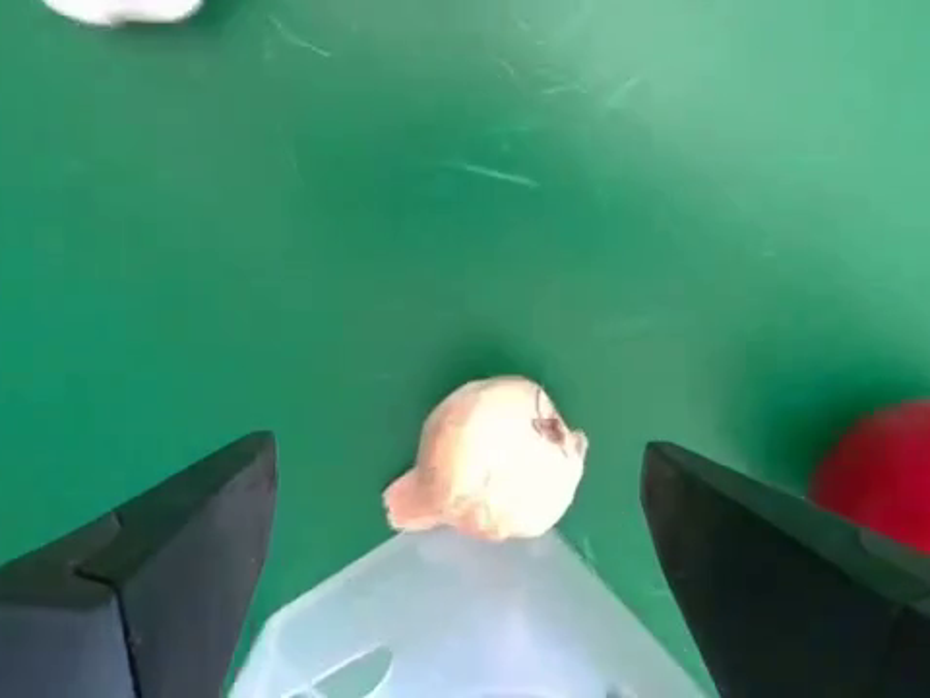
To get the red fruit located at (919, 475) sliding away from the garlic bulb located at (489, 485), which side of it do I hit, right or left, camera view? left
Suppose the garlic bulb located at (489, 485) leans over sideways onto the red fruit located at (919, 475). Which side of the garlic bulb located at (489, 485) should be propped, right or left, camera's view? right
